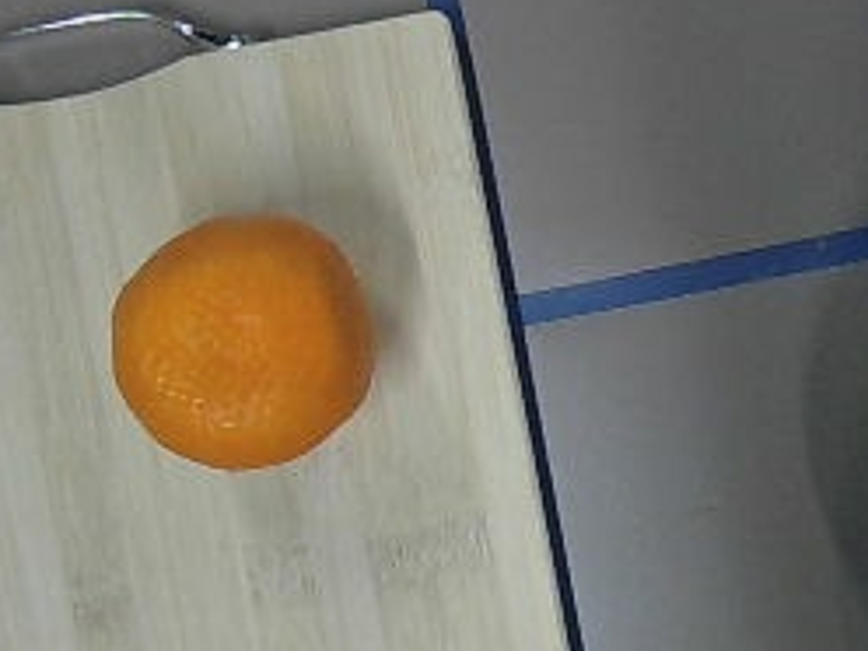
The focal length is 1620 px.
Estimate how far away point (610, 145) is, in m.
0.504
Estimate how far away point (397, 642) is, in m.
0.508
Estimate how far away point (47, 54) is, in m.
0.507
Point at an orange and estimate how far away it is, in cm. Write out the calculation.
Pixel: (239, 327)
Edges: (113, 341), (372, 341)
Size in pixels = 372 - 113 = 259 px
Actual size ≈ 6.9 cm
Distance from the camera = focal length · actual size / size in pixels = 1620 · 6.9 / 259 = 43.2 cm
